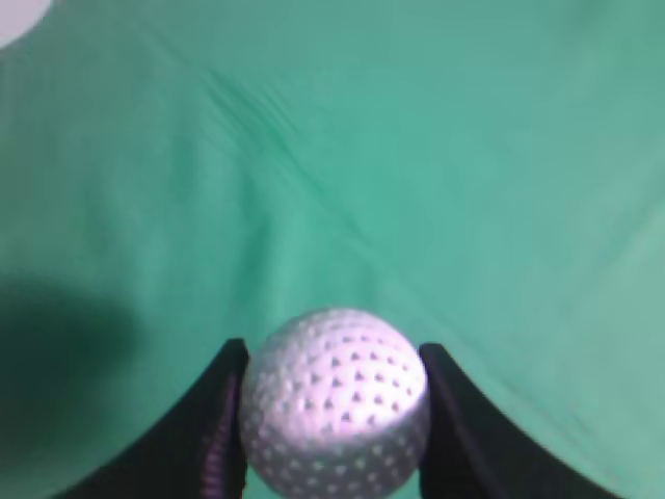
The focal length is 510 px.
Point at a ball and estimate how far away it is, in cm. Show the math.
Location: (336, 397)
Edges: (240, 403), (428, 403)
Span in pixels = 428 - 240 = 188 px
Physical span ≈ 3.5 cm
Depth = focal length * physical span / span in pixels = 510 * 3.5 / 188 = 9.5 cm
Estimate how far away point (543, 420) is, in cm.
24.2
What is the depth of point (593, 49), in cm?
28.1
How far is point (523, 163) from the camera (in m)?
0.27
